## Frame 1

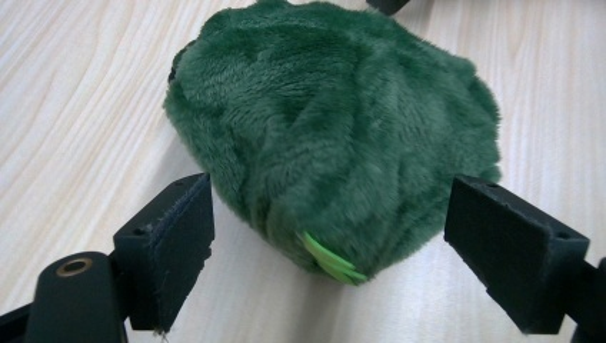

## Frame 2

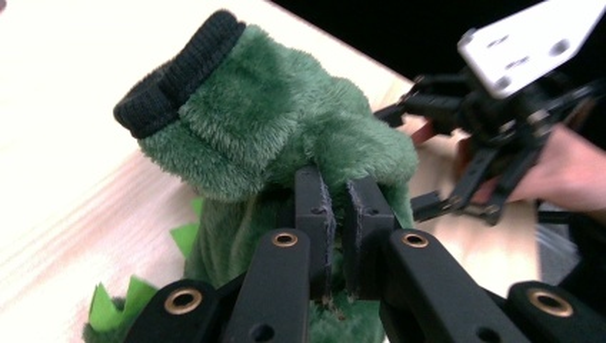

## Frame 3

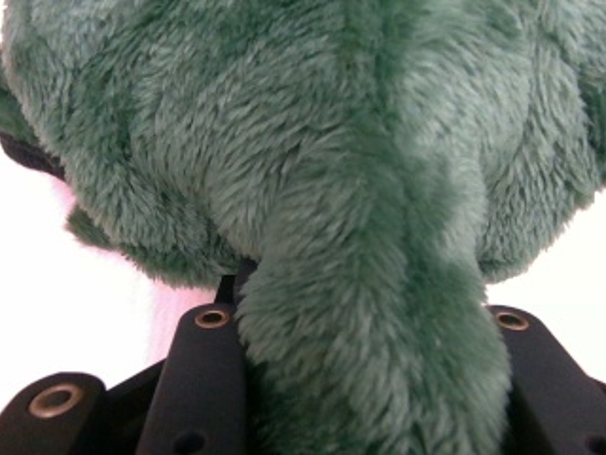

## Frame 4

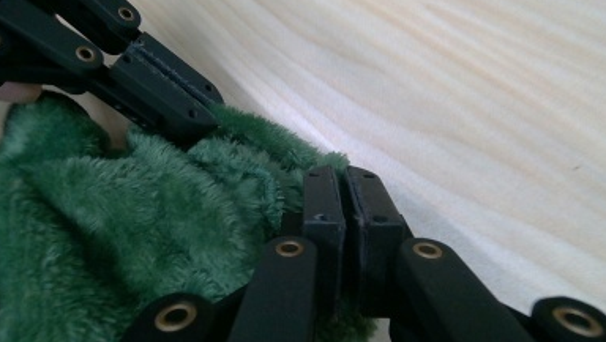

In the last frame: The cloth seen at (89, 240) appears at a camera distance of 88 mm.
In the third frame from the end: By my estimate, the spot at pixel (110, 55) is 265 mm from the camera.
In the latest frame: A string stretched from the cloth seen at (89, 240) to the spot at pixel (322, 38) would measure 142 mm.
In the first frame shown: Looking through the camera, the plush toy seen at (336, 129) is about 118 mm away.
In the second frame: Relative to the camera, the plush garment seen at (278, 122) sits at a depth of 115 mm.
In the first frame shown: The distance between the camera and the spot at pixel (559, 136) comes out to 192 mm.
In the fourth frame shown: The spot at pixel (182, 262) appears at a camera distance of 87 mm.
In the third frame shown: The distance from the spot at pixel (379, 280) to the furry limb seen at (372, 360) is 12 mm.
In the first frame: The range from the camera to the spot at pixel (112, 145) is 196 mm.
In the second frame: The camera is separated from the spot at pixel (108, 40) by 274 mm.
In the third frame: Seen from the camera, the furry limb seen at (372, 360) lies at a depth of 60 mm.
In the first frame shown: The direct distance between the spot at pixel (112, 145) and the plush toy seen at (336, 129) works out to 155 mm.
